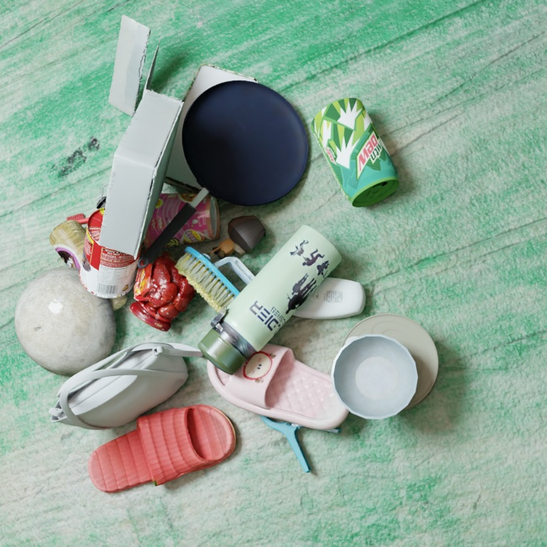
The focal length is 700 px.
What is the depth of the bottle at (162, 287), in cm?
106.3
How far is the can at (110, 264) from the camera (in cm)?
105.4
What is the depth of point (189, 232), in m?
1.038
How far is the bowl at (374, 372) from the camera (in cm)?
88.8
